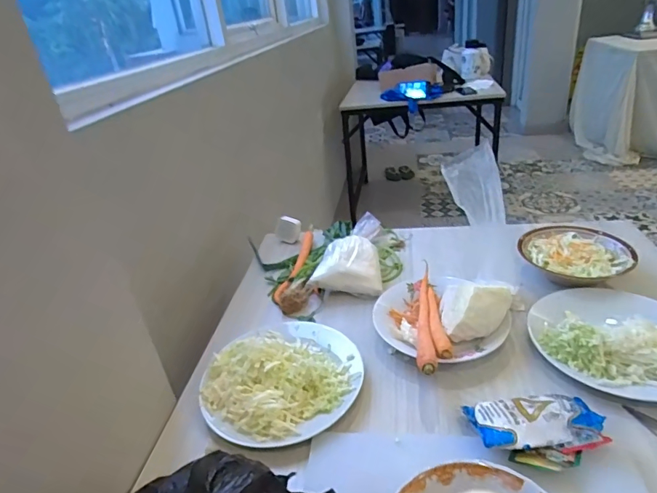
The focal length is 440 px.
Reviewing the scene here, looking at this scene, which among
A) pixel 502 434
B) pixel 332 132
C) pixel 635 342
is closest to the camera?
pixel 502 434

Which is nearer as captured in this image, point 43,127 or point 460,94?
point 43,127

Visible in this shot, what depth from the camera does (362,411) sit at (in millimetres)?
578

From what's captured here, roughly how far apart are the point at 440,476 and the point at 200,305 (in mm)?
649

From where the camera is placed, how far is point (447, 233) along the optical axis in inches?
37.46

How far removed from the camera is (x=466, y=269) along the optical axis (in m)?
0.86

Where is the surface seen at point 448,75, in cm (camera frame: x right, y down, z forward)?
(66.2, -94.4, 243.8)

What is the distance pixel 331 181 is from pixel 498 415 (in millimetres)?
2227

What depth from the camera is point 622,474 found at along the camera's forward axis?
453 mm

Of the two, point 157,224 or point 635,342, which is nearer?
point 635,342

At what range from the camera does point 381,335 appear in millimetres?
671

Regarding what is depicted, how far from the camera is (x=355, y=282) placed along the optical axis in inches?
30.75

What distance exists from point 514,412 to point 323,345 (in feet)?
0.93

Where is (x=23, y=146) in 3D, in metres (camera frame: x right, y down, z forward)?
(-0.317, -0.104, 0.458)

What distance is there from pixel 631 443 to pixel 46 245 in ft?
2.38

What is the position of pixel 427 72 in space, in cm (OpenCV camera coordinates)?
(51.3, -90.0, 227.7)

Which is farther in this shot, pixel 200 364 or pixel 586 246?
pixel 586 246

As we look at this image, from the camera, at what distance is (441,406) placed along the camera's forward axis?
574mm

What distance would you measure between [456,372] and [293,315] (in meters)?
0.29

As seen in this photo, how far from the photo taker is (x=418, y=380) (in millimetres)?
614

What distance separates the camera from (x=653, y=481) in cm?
45.3

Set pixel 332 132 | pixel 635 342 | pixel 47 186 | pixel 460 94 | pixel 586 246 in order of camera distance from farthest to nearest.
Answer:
pixel 332 132
pixel 460 94
pixel 586 246
pixel 635 342
pixel 47 186

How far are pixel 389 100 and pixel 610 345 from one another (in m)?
1.93
